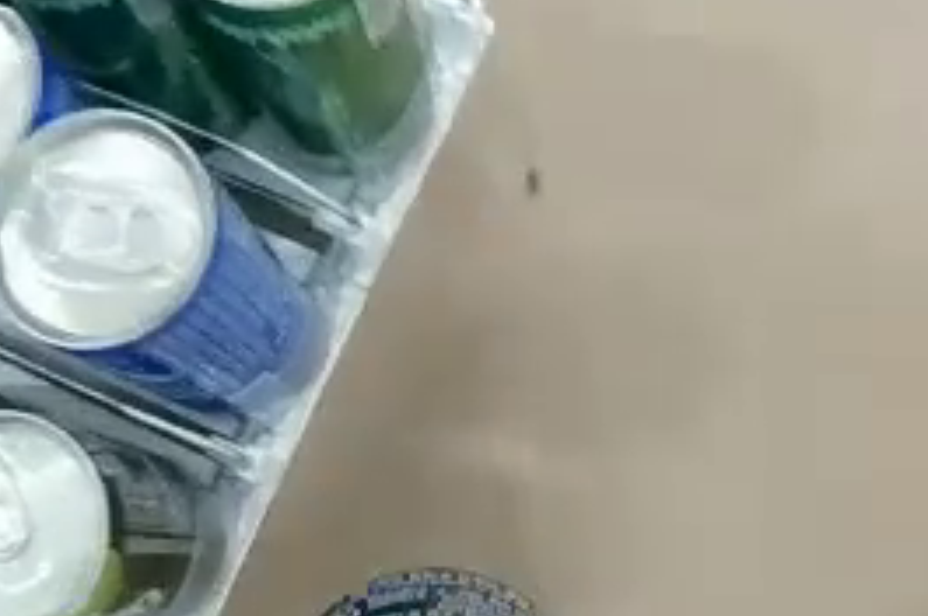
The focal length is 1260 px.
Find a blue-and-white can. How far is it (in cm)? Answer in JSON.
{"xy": [124, 257], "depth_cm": 25.5}
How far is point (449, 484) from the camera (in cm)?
38.9
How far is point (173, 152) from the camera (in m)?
0.254
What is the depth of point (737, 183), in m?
0.388
